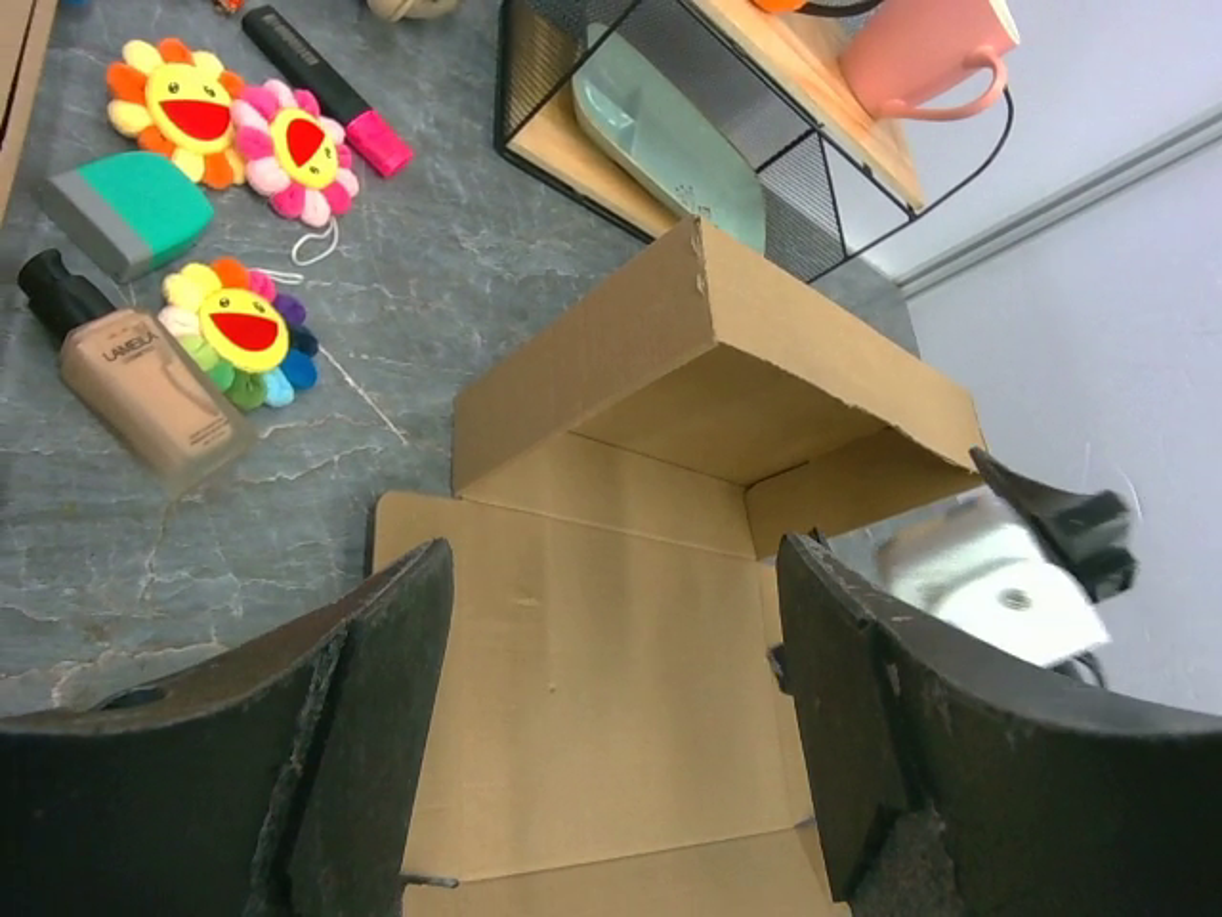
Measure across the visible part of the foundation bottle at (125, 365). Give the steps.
Actual size: about 3.9 cm
Edges: (85, 402), (163, 332)
Size in pixels = sqrt((163 - 85)^2 + (402 - 332)^2) = 105 px
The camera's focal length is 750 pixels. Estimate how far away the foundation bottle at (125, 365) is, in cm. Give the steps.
Distance = focal length * actual size / size in pixels = 750 * 3.9 / 105 = 27.9 cm
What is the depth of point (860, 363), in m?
0.364
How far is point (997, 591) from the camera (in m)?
0.199
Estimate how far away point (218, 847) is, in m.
0.063
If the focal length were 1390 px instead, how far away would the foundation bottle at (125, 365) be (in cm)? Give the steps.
Distance = focal length * actual size / size in pixels = 1390 * 3.9 / 105 = 51.6 cm
